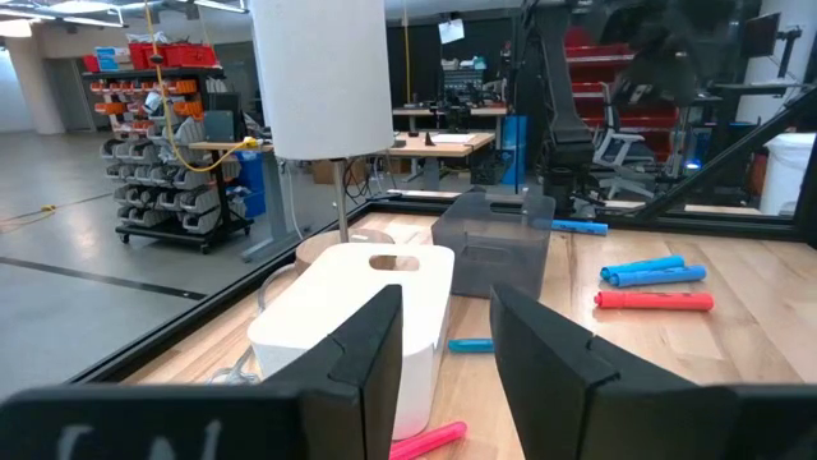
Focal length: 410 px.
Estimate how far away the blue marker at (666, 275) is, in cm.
53.4
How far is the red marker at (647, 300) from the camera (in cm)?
42.8
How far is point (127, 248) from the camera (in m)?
3.078
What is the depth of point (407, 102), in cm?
522.3
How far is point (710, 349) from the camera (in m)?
0.390
